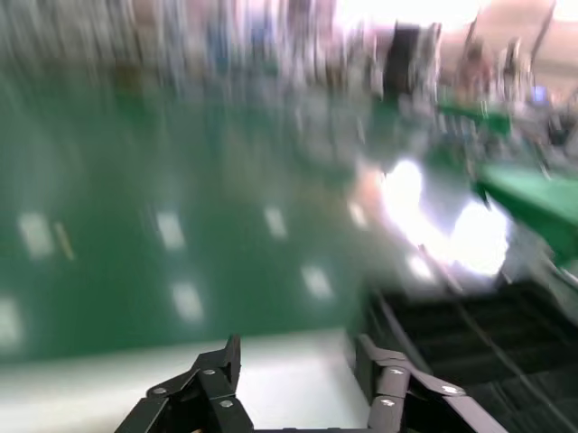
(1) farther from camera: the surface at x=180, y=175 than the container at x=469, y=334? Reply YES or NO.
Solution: YES
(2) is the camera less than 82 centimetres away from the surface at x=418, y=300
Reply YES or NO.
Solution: YES
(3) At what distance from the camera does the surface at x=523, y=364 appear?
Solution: Somewhere near 49.4 centimetres.
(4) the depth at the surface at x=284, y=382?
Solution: About 54.4 centimetres.
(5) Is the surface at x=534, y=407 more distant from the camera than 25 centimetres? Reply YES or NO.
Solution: YES
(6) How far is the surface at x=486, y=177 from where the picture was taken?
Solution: That's 168.6 centimetres.
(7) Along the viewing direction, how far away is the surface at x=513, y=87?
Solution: The surface at x=513, y=87 sits about 518.0 centimetres away.
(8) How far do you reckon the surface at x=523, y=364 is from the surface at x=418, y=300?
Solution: Estimated: 16.0 centimetres.
